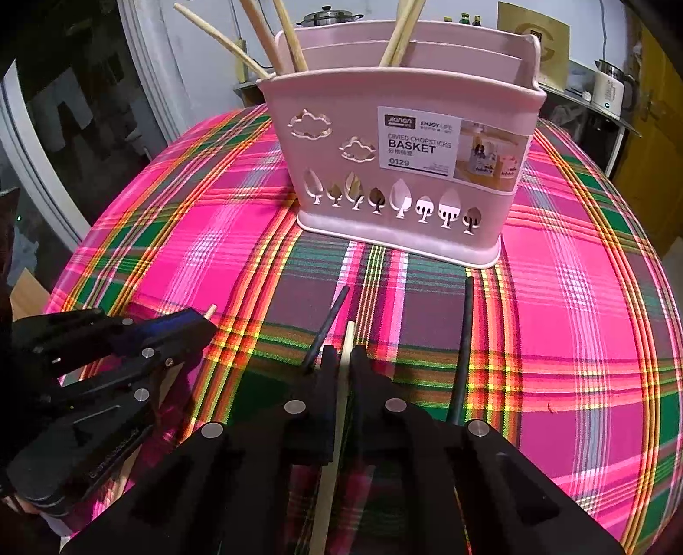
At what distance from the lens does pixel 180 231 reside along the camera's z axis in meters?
0.217

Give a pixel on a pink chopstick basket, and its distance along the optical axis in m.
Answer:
[404,169], 0.126 m

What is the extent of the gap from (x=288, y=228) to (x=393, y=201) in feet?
0.276

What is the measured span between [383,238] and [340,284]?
4.2 centimetres

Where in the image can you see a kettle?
(610, 87)

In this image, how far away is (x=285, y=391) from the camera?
4.79 inches

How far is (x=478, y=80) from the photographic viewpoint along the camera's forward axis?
0.073 m

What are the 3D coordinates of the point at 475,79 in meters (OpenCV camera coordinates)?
(0.052, -0.078, 0.073)

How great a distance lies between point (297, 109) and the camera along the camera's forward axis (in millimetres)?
118

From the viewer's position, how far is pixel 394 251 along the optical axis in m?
0.166

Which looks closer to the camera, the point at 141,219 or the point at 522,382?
the point at 522,382

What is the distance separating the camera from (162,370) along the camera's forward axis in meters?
0.104

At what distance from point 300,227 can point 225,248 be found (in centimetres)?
6.0

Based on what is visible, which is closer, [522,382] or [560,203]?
[522,382]

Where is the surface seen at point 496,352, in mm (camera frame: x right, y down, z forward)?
(79, 38, 116)

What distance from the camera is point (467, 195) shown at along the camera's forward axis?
4.79 inches

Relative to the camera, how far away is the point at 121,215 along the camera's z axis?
0.283 metres

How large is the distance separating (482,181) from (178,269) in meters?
0.216

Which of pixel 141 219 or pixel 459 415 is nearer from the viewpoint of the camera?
pixel 459 415
